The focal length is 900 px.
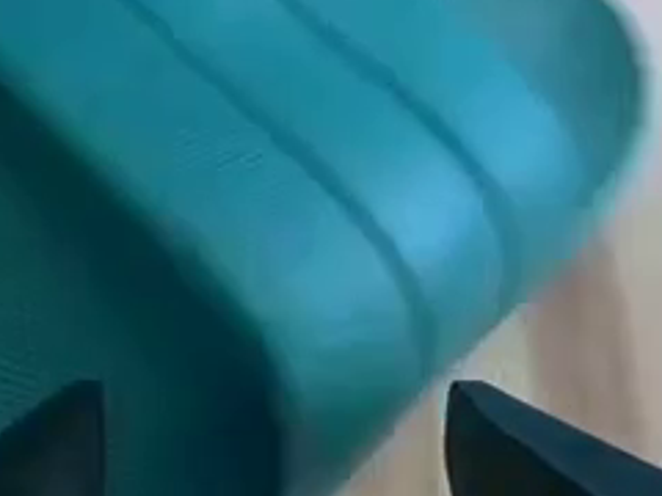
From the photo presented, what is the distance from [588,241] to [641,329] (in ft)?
0.071

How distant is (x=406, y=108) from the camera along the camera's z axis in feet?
0.449

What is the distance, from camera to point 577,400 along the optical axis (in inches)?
7.27

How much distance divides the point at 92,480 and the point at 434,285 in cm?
5.8

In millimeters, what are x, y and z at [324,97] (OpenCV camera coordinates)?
(-1, -22, 132)

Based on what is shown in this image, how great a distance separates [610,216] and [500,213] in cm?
8.0

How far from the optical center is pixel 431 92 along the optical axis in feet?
0.461

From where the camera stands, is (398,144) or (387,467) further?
(387,467)

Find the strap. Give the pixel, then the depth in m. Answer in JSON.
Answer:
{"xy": [299, 133], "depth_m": 0.127}

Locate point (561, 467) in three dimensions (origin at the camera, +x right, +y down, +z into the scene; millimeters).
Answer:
(21, 20, 85)

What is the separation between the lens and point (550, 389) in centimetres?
18.4

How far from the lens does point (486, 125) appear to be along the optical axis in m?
0.142

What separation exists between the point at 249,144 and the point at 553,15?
0.092 metres

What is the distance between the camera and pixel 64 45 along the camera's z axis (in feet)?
0.402

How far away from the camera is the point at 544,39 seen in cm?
18.5

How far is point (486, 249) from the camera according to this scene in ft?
0.442
